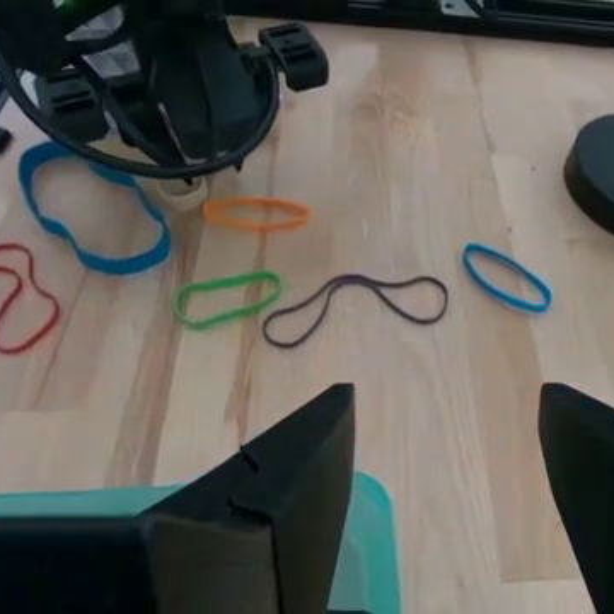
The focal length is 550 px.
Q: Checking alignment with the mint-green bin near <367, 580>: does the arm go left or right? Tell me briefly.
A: That's left.
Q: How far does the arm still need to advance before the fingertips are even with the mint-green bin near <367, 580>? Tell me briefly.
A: About 4.5 inches, forward only.
